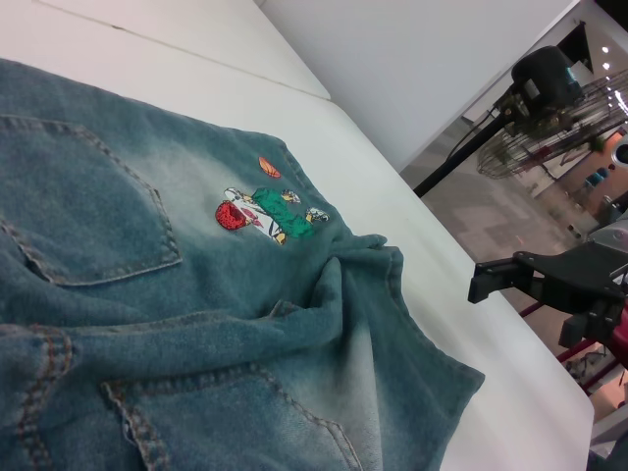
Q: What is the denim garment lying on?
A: A white table
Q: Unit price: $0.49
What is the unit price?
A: The unit price is $0.49.
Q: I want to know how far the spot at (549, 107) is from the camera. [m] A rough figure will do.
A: 1.79 m
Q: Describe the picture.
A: A blue denim garment with a colorful embroidered design lies rumpled on a white surface, with a black gripper at the right and a wire rack in the background.
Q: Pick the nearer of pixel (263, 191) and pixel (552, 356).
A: pixel (263, 191)
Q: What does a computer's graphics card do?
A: It renders images and video for display on a screen.
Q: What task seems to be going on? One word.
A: Folding
